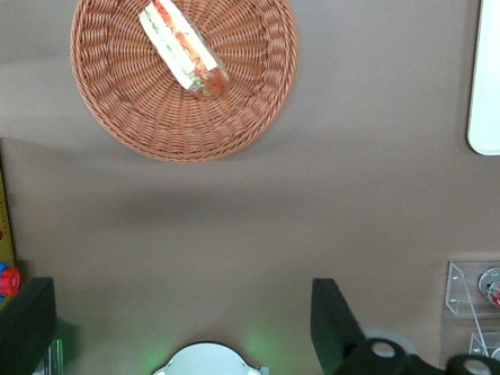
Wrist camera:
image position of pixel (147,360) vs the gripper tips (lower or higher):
lower
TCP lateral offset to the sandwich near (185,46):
2.6 centimeters left
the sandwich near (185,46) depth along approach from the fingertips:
37.2 centimeters
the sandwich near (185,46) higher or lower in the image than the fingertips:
higher
